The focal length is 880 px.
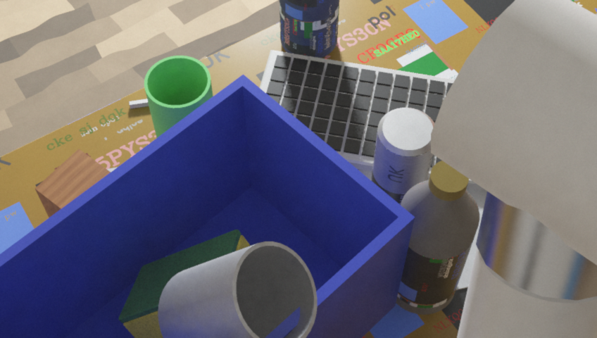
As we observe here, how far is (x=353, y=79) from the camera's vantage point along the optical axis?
37.82 inches

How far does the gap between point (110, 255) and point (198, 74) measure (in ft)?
0.707

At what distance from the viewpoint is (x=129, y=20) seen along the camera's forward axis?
1.885 meters

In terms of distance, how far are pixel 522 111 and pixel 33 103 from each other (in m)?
1.536

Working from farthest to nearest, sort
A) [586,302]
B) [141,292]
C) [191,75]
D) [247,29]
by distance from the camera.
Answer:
1. [247,29]
2. [191,75]
3. [141,292]
4. [586,302]

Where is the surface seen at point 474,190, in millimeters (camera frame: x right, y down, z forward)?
(180, 22, 903)

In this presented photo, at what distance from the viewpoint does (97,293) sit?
2.648 feet

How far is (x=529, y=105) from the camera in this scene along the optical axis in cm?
36.6

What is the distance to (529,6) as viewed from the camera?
381 millimetres

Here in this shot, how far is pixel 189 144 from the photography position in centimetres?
75.9

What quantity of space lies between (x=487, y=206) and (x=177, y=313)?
296mm

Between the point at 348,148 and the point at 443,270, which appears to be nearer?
the point at 443,270

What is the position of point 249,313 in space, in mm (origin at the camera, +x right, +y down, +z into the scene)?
(-39, 114, 696)

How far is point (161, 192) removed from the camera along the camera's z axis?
2.545 ft

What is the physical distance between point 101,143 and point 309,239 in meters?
0.251

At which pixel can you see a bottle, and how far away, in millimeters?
[437, 239], 713 millimeters

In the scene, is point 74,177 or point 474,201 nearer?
point 474,201

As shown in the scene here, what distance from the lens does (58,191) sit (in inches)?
32.89
